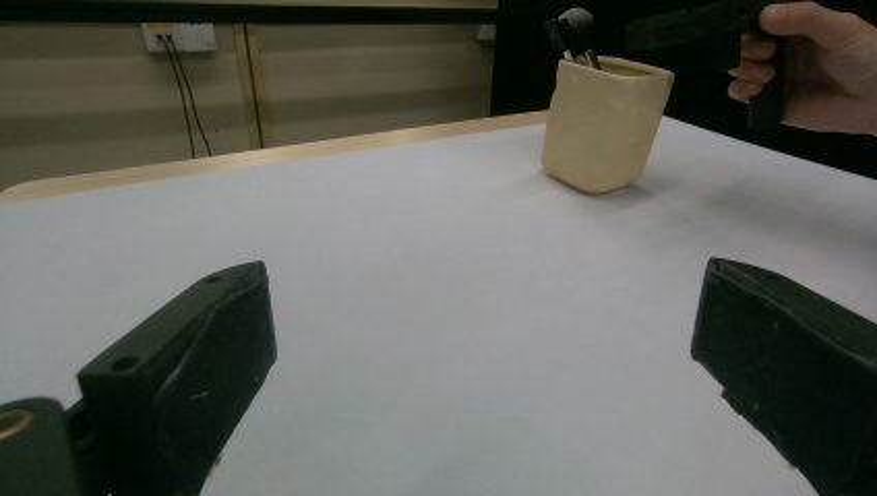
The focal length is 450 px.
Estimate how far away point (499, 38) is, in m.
1.375
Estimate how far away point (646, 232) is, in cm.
36.9
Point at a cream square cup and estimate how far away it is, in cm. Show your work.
Pixel: (611, 100)
Edges: (549, 112), (653, 138)
Size in the image = sqrt((653 - 549)^2 + (138 - 112)^2) = 107 px
Real size: about 9.6 cm
Depth = focal length * real size / size in the image = 450 * 9.6 / 107 = 40.4 cm
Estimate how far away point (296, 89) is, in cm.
146.6
